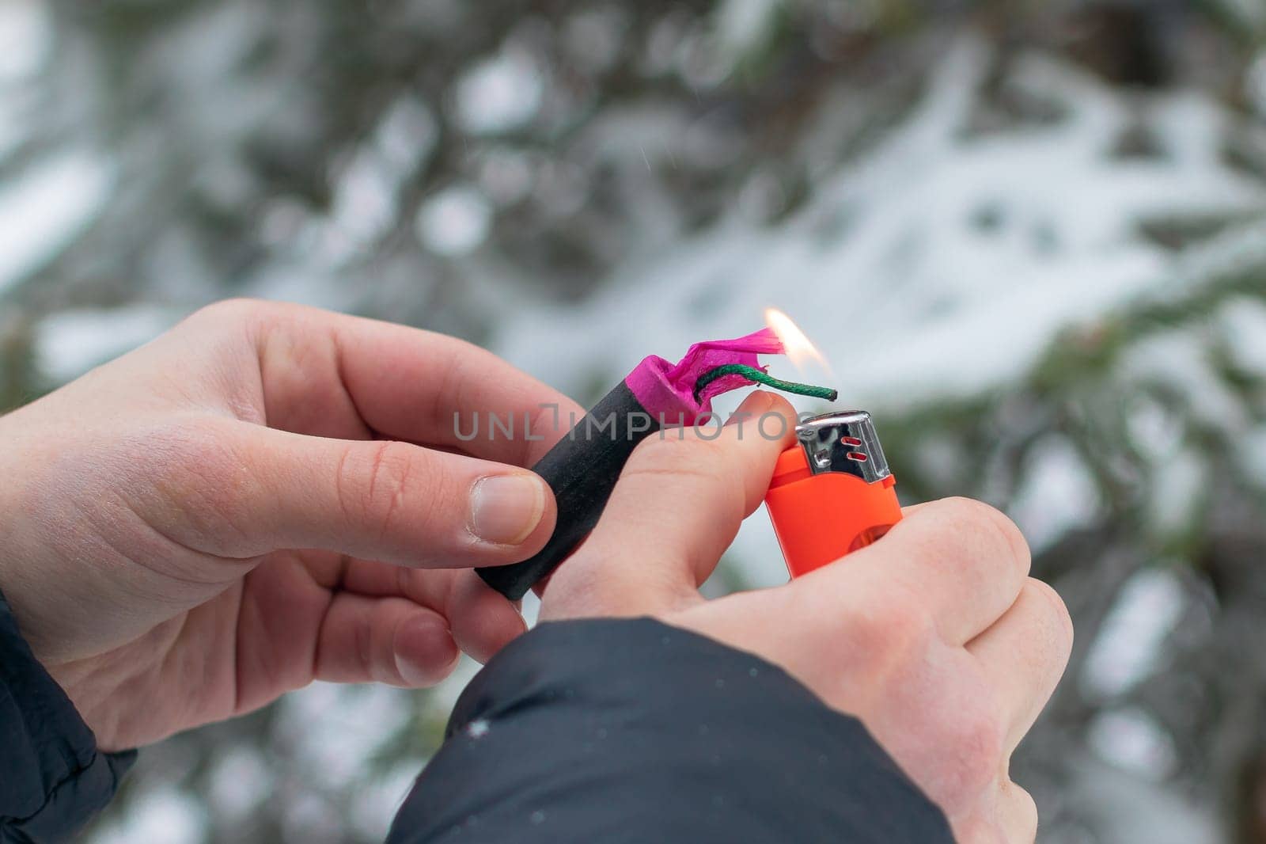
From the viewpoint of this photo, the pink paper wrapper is 10 inches away.
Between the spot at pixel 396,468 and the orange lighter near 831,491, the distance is 4 inches.
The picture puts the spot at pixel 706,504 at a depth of 8 inches.
